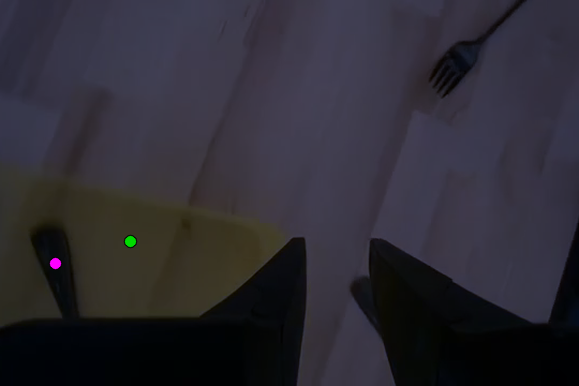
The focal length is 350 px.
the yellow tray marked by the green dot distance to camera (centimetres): 23.5
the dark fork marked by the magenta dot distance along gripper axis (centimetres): 9.6
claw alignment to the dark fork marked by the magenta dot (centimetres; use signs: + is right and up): -17.6, -6.1
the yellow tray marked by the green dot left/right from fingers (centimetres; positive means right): -13.5
